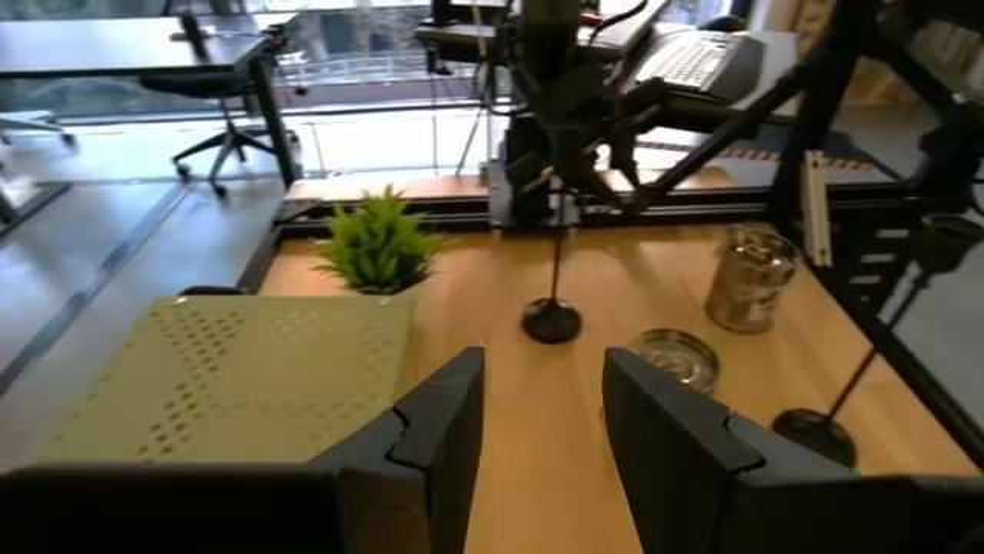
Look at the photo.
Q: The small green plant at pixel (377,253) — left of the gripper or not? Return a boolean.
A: True
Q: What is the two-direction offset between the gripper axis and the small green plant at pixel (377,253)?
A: Left: 128 millimetres, down: 84 millimetres
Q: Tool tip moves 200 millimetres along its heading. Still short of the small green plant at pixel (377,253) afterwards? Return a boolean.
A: True
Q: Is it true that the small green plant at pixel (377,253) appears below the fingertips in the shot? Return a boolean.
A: False
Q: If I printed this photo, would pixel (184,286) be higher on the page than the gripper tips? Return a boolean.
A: True
